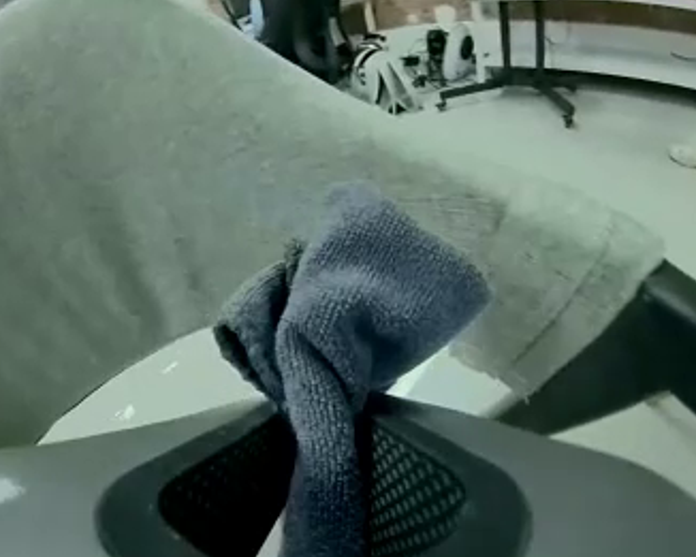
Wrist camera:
(1) Give the 3D distance separating the spot at pixel column 58, row 77 and the spot at pixel column 560, row 43. Report lengths in metres. Leave out the unit.
Solution: 2.75
(2) Which is farther out, the spot at pixel column 560, row 43 or the spot at pixel column 545, row 169?
Solution: spot at pixel column 560, row 43
(3) Along the viewing direction, how far away is the spot at pixel column 376, row 105 in metres? Leave out the unit.
Solution: 1.65
(4) So how far is the spot at pixel column 539, row 165 from the spot at pixel column 545, row 169 in metres? Leave out the unit.
Solution: 0.04
(5) Tell me the distance between the camera and the spot at pixel column 502, row 122. Report lengths in metres. Leave out the unit.
Solution: 1.41
